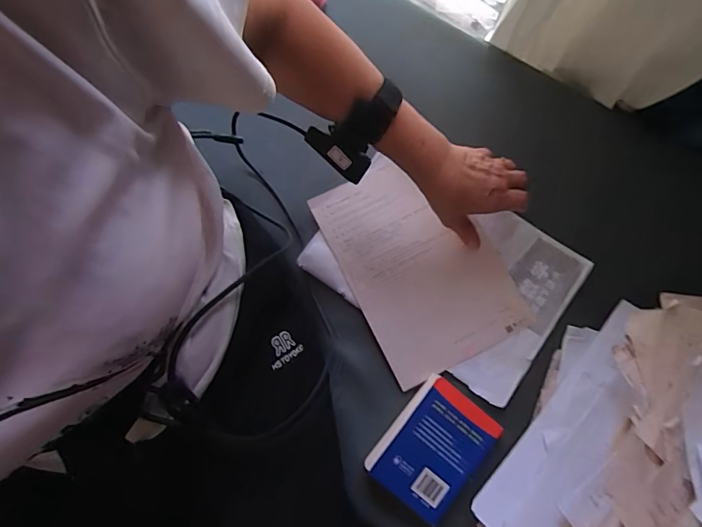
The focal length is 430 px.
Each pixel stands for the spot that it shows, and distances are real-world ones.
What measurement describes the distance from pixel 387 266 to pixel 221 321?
22.3 cm

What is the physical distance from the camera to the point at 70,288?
196 mm

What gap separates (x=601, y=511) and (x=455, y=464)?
137 millimetres

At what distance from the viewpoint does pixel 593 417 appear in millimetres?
440

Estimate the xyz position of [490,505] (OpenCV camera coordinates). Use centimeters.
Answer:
(14.2, 24.8, 43.8)

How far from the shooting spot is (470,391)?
49.3 centimetres

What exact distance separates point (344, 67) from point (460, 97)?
0.331m

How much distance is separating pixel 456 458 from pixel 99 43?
18.38 inches

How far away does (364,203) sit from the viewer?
0.535 m

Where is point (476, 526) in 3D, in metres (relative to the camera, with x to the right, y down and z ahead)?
(0.138, 0.289, 0.471)

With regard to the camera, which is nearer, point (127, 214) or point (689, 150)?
point (127, 214)

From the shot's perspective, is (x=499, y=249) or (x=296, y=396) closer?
(x=296, y=396)

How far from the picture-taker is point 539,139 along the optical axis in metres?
0.617

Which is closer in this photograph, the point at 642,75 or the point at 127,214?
the point at 127,214

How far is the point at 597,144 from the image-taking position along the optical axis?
582 millimetres

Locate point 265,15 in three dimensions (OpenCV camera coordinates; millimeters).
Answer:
(-65, -187, 323)

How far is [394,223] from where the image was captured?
531mm

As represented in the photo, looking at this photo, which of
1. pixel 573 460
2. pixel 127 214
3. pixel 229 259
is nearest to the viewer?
pixel 127 214

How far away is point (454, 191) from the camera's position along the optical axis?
425 mm

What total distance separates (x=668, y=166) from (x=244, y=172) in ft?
1.788

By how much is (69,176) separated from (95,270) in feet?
0.150

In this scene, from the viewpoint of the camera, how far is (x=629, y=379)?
0.405m

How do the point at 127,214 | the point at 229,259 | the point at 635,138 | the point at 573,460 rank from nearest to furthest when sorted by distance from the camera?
1. the point at 127,214
2. the point at 229,259
3. the point at 573,460
4. the point at 635,138
